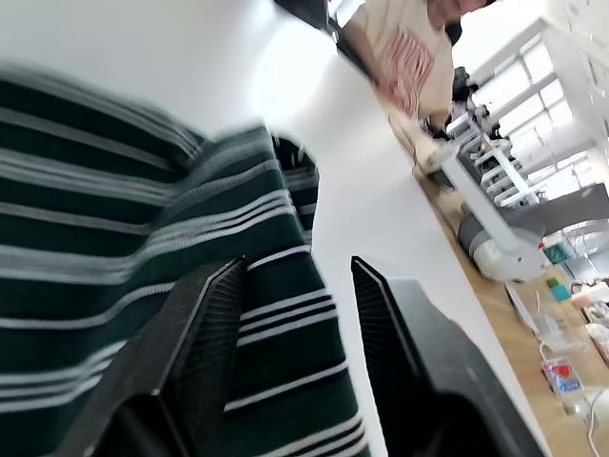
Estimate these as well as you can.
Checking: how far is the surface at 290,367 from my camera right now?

The surface at 290,367 sits about 96 millimetres away.

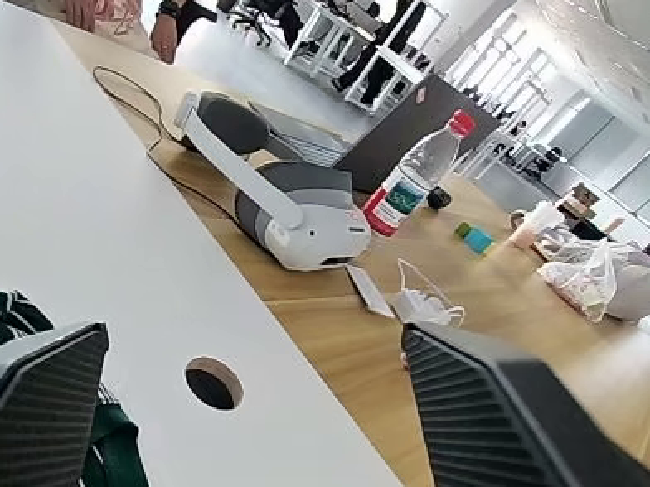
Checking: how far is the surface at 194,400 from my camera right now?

The surface at 194,400 sits about 333 millimetres away.

